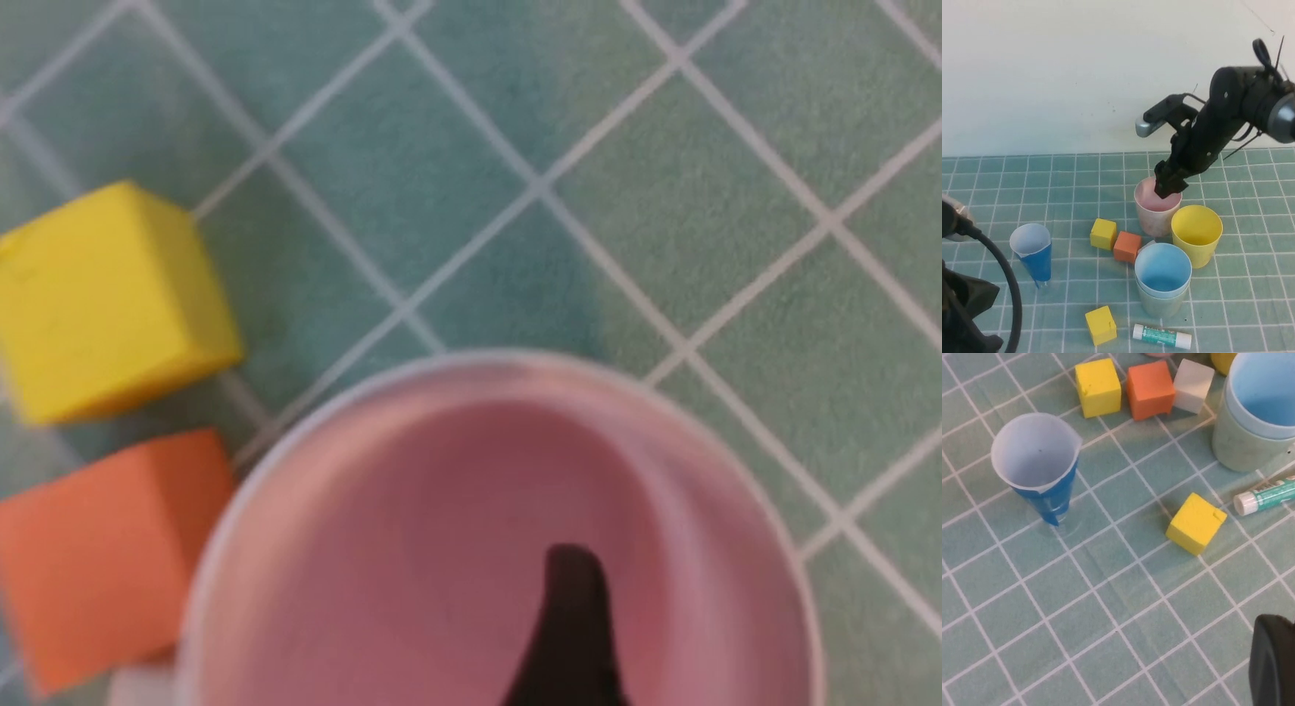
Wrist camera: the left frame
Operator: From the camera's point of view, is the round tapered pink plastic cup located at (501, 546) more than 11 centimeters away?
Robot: Yes
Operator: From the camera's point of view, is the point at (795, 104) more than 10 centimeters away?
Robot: Yes
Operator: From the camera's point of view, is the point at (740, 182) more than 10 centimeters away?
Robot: Yes
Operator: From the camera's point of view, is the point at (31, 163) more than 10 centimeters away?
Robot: Yes
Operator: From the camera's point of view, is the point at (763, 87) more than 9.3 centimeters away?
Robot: Yes
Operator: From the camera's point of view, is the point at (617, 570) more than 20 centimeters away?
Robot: No
